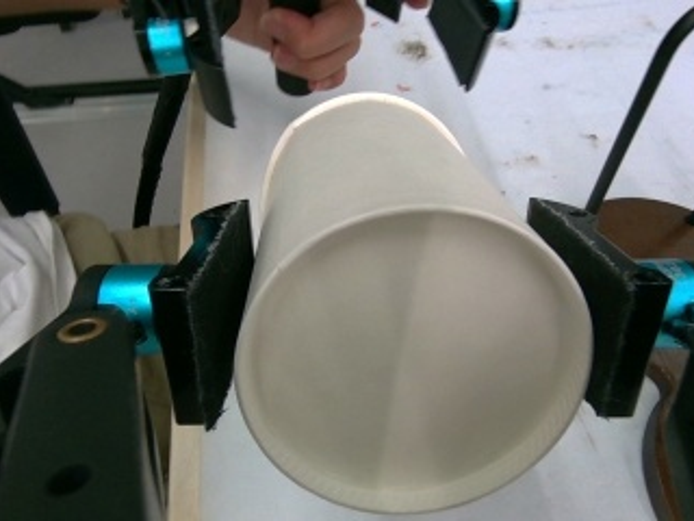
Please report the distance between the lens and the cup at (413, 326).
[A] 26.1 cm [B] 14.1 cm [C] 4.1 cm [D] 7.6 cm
[D] 7.6 cm
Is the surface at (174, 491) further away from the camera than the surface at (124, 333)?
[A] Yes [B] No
[A] Yes
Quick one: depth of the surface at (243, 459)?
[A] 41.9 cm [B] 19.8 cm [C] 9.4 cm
[B] 19.8 cm
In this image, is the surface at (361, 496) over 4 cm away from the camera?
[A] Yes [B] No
[A] Yes
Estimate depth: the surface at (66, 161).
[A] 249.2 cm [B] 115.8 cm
[B] 115.8 cm
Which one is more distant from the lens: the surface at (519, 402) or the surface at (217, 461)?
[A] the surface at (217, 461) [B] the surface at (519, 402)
[A] the surface at (217, 461)
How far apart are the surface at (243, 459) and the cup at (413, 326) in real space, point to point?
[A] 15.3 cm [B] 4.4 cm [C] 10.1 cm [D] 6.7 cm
[A] 15.3 cm
